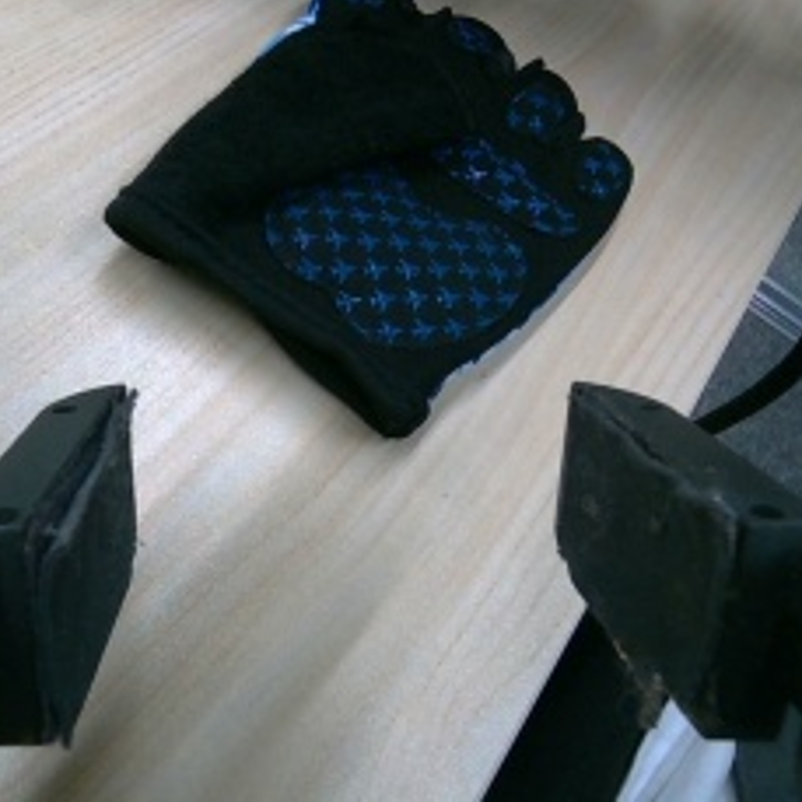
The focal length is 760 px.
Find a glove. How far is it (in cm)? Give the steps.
Position in the image: (386, 190)
Opposite edges: (249, 67), (514, 332)
Size in the image = √((514 − 249)² + (332 − 67)²) = 375 px
Actual size ≈ 7.7 cm
Depth = focal length × actual size ÷ size in the image = 760 × 7.7 ÷ 375 = 15.6 cm
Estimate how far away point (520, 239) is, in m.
0.163
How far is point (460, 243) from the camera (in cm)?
15.7
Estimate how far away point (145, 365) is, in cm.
13.7
